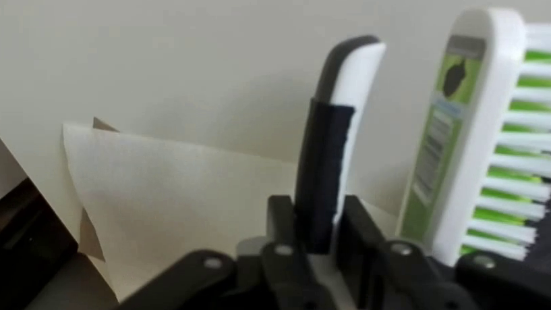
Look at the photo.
[INFO] the white sheet at column 177, row 199 camera distance (millimeters): 309
[INFO] point-to-point distance the spot at column 417, row 302–the scrub brush at column 471, row 139 (millimeters): 56
[INFO] viewer distance to the bristles at column 535, row 144 (millimeters): 139
